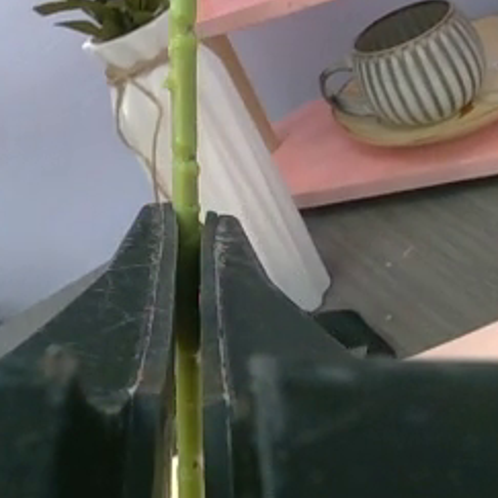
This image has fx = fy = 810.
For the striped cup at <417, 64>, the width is 0.104 m.
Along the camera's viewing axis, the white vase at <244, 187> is 0.522 m out.
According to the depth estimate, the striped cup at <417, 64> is 0.596 m from the camera.
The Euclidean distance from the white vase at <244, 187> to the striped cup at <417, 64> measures 0.174 m.
